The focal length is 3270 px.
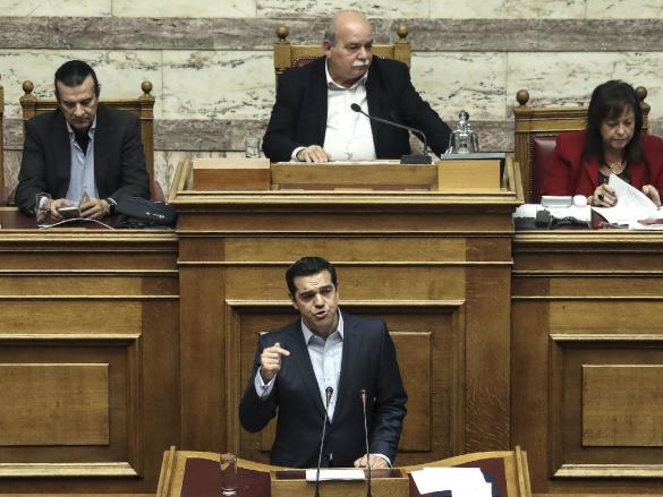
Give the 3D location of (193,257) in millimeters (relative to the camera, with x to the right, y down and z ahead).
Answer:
(-413, 27, 9761)

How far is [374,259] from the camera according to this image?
31.9 feet

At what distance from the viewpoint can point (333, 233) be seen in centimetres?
972

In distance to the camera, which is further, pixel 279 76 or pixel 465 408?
pixel 279 76

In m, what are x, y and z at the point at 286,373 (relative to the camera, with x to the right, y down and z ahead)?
(-0.13, 0.35, 9.07)

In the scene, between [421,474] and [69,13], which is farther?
[69,13]

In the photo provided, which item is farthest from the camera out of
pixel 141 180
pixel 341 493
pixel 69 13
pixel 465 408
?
pixel 69 13

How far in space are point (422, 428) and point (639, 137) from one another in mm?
2130

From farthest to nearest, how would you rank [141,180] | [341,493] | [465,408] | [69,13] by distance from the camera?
[69,13] > [141,180] > [465,408] > [341,493]

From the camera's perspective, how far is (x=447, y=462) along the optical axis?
29.3 ft

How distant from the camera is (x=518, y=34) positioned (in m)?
15.6

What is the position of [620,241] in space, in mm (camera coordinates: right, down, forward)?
(869, -20, 9815)

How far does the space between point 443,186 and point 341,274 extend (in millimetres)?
417

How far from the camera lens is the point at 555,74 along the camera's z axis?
51.3 ft

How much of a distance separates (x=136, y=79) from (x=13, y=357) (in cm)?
580

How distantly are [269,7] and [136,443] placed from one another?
585 centimetres

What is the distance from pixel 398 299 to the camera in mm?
9718

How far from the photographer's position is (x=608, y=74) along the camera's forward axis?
15610 millimetres

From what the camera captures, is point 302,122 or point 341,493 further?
point 302,122

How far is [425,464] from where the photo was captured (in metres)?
9.01

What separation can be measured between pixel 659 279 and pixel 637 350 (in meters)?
0.23

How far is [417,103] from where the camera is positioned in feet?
40.1

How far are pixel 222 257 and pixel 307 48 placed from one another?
345cm
